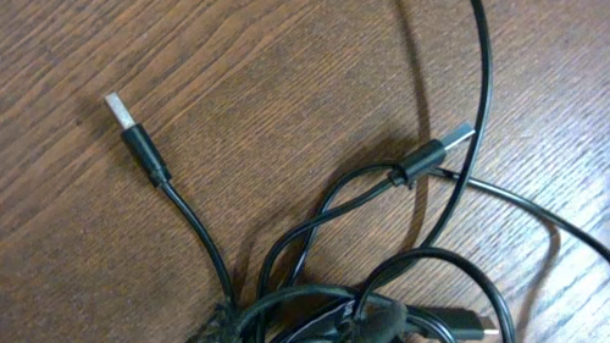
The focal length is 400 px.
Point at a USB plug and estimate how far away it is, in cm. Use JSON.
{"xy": [122, 108], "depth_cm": 14.6}
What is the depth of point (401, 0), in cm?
16.1
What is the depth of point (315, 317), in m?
0.146
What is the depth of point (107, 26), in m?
0.150
